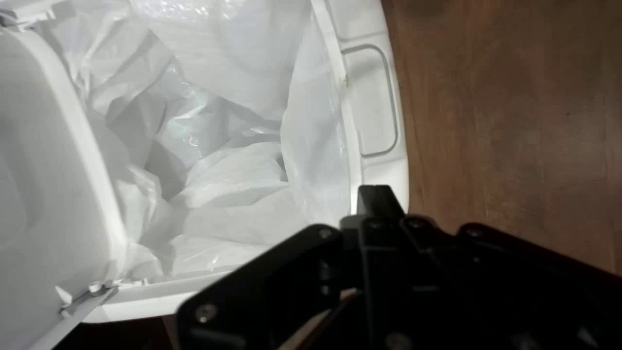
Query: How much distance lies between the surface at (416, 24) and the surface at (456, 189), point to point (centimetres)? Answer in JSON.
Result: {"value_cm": 42.0}
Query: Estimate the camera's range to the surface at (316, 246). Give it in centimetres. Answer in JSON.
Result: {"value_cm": 11.3}
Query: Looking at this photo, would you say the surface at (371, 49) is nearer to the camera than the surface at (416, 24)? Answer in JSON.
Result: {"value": true}
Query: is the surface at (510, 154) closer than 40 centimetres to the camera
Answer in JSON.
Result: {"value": false}
